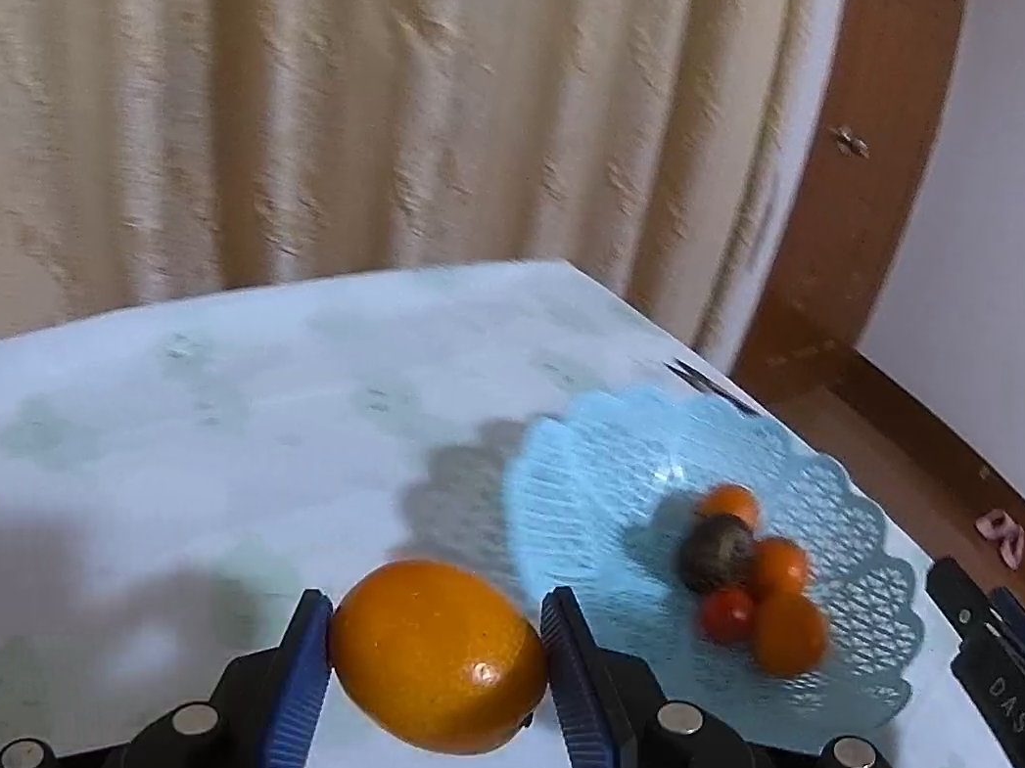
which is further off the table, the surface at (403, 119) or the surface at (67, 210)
surface at (403, 119)
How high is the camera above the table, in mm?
223
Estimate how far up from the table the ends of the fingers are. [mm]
112
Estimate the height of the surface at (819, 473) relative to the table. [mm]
48
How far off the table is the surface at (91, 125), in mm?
132
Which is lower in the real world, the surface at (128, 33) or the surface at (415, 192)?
surface at (415, 192)
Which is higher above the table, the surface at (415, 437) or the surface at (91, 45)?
surface at (91, 45)
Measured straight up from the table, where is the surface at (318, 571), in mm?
0
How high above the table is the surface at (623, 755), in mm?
149
